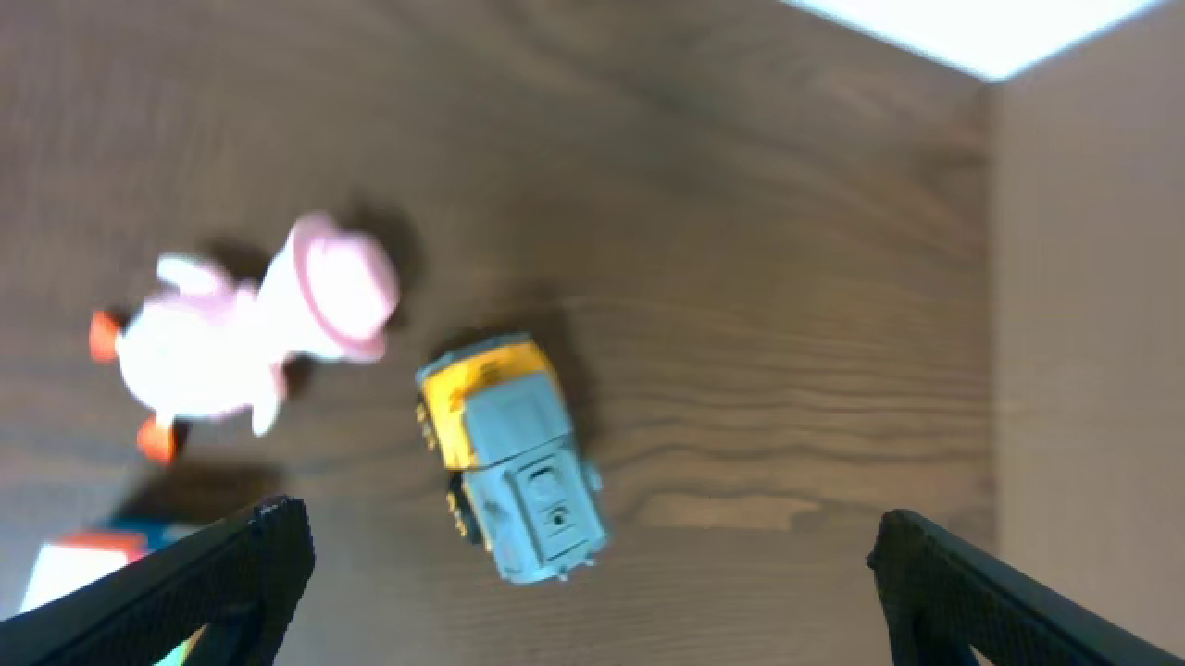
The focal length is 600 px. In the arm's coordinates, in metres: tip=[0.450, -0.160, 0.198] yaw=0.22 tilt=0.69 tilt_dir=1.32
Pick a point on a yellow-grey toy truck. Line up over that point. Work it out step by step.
Yellow-grey toy truck: at (515, 485)
Where the gripper would land: (436, 472)
Offset right in the image ~ 0.023 m
Offset up in the image ~ -0.001 m
Image right, in the arm's axes = (cos(yaw), sin(yaw)) = (cos(0.22), sin(0.22)) = (0.976, 0.218)
Image up, in the arm's axes = (-sin(yaw), cos(yaw)) = (-0.218, 0.976)
Move = offset right * image right + offset up * image up = 0.023 * (0.976, 0.218) + (-0.001) * (-0.218, 0.976) = (0.023, 0.004) m
New position = tip + move = (0.450, -0.160) + (0.023, 0.004) = (0.473, -0.156) m
Length of the move = sqrt(0.023**2 + 0.004**2) = 0.023 m
Lined up before moving (within 0.02 m)? 0.023 >= 0.02, so no
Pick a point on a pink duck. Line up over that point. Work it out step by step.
Pink duck: at (250, 333)
Where the gripper would land: (436, 472)
Offset right in the image ~ -0.078 m
Offset up in the image ~ 0.057 m
Image right, in the arm's axes = (cos(yaw), sin(yaw)) = (cos(0.22), sin(0.22)) = (0.976, 0.218)
Image up, in the arm's axes = (-sin(yaw), cos(yaw)) = (-0.218, 0.976)
Move = offset right * image right + offset up * image up = -0.078 * (0.976, 0.218) + 0.057 * (-0.218, 0.976) = (-0.089, 0.039) m
New position = tip + move = (0.450, -0.160) + (-0.089, 0.039) = (0.361, -0.121) m
Length of the move = sqrt((-0.089)**2 + 0.039**2) = 0.097 m
Lined up before moving (within 0.02 m)? 0.097 >= 0.02, so no
